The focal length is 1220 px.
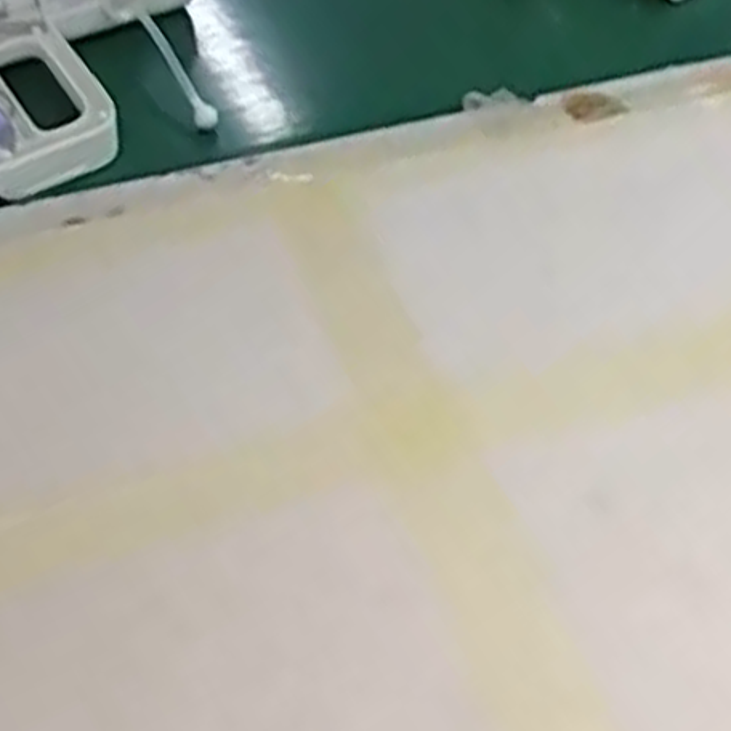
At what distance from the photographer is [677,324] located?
25.69 inches

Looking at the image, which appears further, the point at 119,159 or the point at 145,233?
the point at 119,159

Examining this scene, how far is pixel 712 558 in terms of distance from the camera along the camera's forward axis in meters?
0.542

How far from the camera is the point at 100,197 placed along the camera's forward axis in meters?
0.684

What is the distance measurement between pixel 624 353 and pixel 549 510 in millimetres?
121

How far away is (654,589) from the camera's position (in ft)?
1.737

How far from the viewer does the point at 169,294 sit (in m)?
0.592

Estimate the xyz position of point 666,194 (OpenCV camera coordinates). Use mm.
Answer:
(173, -99, 717)

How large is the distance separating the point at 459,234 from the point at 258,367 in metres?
0.143

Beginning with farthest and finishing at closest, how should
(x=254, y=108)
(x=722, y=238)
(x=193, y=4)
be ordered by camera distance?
(x=193, y=4)
(x=254, y=108)
(x=722, y=238)

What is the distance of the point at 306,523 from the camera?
1.674ft

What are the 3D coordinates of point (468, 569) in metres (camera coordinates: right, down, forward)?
(0.043, 0.086, 0.521)

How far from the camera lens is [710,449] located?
0.587 metres

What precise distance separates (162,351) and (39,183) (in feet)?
0.581

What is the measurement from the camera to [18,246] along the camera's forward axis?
64.2 cm

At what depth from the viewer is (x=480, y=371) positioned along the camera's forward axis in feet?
1.943

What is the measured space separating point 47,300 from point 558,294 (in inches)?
10.42

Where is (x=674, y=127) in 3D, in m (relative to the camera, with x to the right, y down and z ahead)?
(0.188, -0.146, 0.757)

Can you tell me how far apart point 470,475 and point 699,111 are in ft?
1.119

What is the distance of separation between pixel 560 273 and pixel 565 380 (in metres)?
0.080

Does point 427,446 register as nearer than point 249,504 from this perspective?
No

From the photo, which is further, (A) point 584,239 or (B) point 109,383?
(A) point 584,239

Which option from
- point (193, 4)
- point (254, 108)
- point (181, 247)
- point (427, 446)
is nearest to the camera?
point (427, 446)
